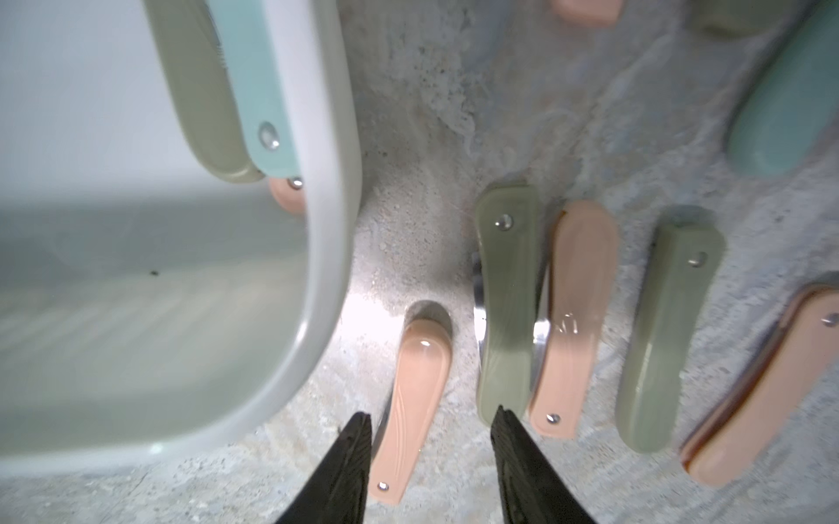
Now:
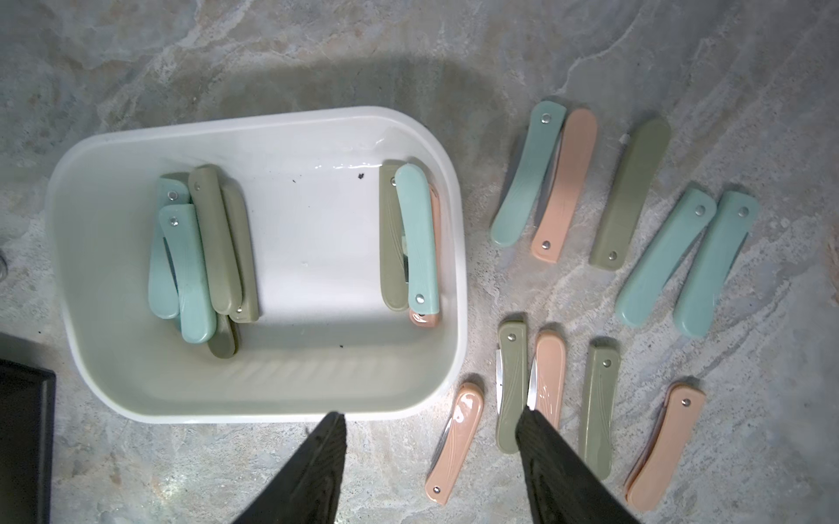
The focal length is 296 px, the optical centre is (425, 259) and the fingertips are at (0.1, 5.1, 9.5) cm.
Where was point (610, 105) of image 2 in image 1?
out of view
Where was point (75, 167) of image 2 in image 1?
out of view
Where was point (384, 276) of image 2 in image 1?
[185, 95]
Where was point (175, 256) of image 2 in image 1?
out of view
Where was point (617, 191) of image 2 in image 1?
out of view
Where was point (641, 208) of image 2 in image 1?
out of view
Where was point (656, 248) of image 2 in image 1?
out of view
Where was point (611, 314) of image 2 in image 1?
[716, 157]
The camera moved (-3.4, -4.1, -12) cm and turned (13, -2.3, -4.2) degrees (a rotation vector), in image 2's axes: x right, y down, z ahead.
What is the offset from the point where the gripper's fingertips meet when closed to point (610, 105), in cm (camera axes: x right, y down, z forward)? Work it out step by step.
Same point in image 1: out of view, so can't triangulate
Estimated depth ≈ 20.3 cm
Right of the camera ≈ 12.7 cm
Down from the camera ≈ -9.9 cm
Offset = (right, down, depth) - fingertips = (12.7, -9.9, 20.3) - (0.1, 5.1, 9.5) = (12.6, -15.0, 10.8) cm
Would the fingertips close on that exact spot? no
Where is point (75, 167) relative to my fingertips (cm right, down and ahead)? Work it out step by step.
Same point in image 1: out of view, so can't triangulate
Estimated depth ≈ 19.0 cm
Right of the camera ≈ -22.6 cm
Down from the camera ≈ -5.5 cm
Offset = (right, down, depth) - fingertips = (-22.6, -5.5, 19.0) - (0.1, 5.1, 9.5) = (-22.7, -10.6, 9.5) cm
Would the fingertips close on that exact spot? no
